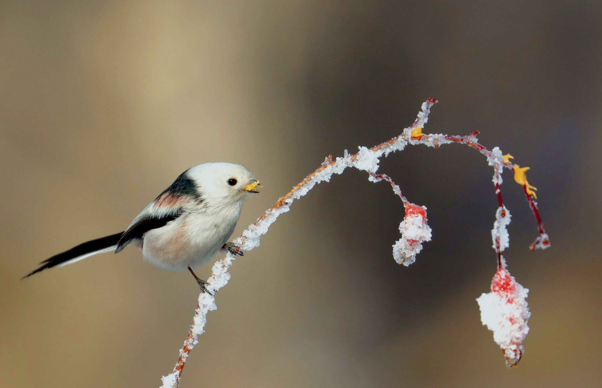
Query: How broad is the small white bird at x=179, y=222, in cm?
Result: 5.2 cm
